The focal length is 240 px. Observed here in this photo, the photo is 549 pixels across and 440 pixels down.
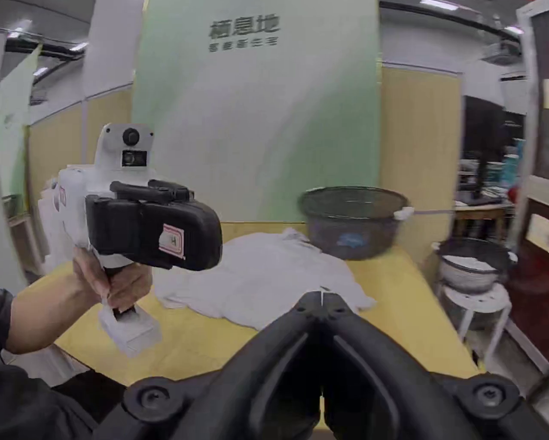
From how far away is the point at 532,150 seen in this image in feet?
1.84

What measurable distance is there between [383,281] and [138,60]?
54.08 inches

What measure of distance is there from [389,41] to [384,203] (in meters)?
4.90

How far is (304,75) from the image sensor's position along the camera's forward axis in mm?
839

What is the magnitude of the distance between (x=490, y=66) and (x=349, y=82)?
6.77 meters

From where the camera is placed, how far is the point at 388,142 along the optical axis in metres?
0.88

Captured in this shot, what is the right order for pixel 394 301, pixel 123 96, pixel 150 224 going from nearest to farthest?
pixel 150 224, pixel 394 301, pixel 123 96

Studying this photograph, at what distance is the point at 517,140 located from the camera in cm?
99.3

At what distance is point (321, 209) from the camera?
89.9cm

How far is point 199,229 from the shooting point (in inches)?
5.36

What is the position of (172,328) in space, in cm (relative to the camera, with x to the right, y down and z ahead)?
(-22.2, 23.0, 47.1)

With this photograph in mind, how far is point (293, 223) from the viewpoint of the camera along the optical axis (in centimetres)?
101.9

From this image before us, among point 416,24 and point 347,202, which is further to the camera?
point 416,24

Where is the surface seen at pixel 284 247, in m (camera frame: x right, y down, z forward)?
(0.029, 0.085, 0.767)

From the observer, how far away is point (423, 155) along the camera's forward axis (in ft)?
2.90

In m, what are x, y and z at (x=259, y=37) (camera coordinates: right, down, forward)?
(-0.095, -0.738, 0.819)

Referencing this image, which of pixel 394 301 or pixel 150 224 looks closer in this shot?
pixel 150 224

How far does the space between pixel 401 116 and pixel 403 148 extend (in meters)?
0.13

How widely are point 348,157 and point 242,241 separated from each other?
0.51m

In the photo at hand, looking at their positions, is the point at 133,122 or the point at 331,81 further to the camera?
the point at 133,122

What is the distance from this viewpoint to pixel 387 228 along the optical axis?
24.86 inches

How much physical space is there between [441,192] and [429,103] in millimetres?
412

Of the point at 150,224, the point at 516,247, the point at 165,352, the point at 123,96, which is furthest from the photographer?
the point at 123,96
